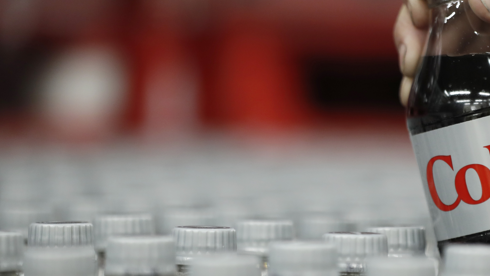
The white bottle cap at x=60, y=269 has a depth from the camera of 0.446 m.
